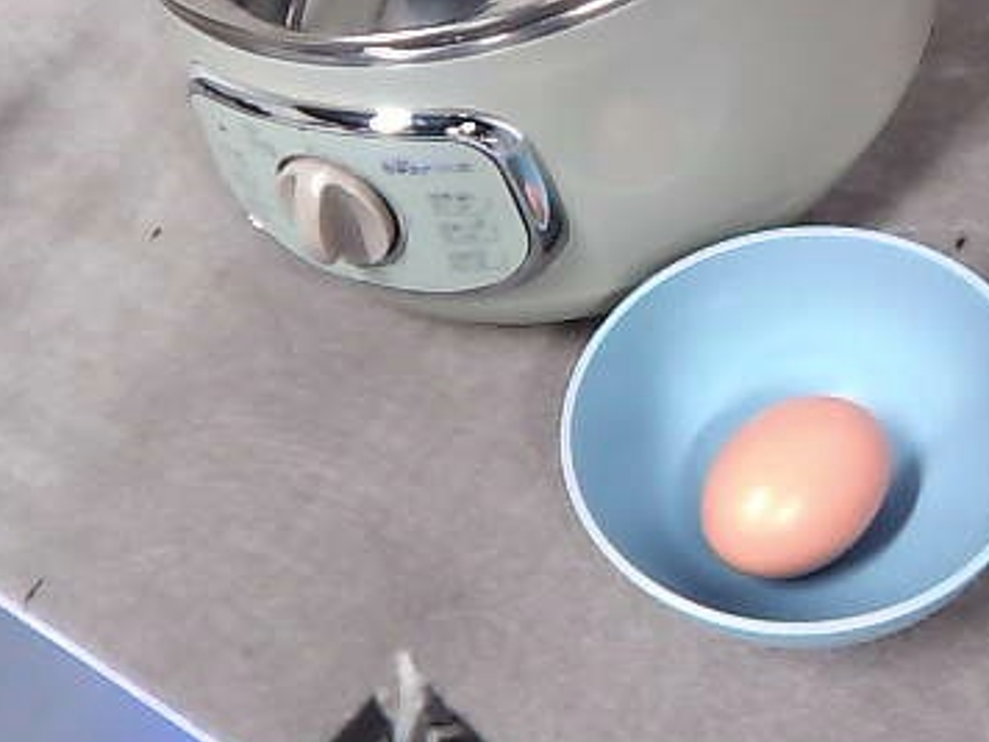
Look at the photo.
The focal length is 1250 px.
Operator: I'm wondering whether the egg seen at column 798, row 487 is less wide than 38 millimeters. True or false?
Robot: False.
